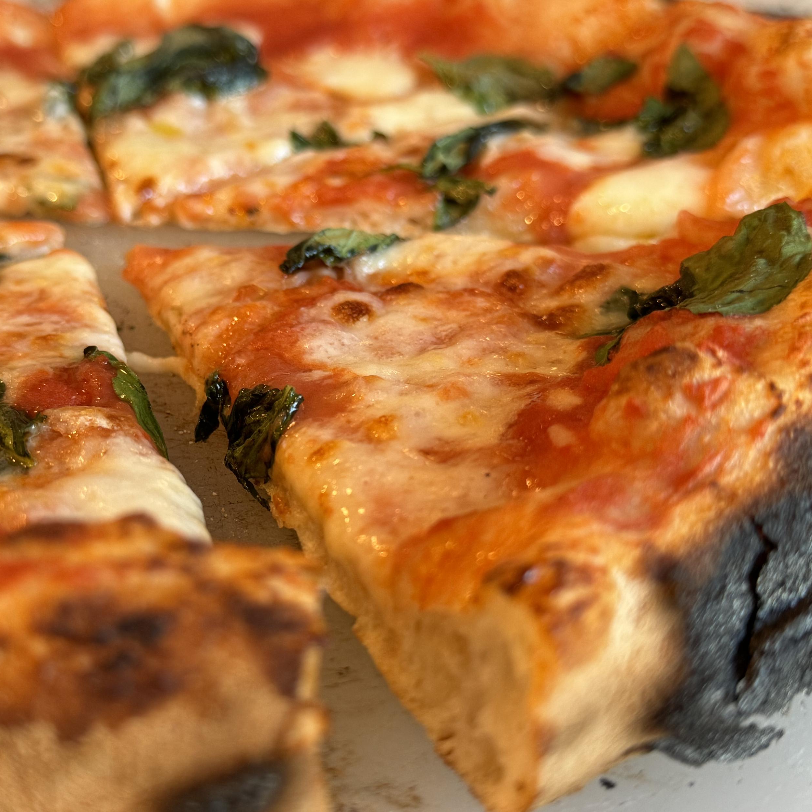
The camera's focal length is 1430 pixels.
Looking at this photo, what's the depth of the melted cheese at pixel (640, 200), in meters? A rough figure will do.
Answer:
0.28 meters
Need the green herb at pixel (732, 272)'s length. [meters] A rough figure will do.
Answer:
0.04 meters
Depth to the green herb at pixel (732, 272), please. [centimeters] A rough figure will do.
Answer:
22 centimeters
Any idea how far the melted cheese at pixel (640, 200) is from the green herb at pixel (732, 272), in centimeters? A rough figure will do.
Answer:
6 centimeters
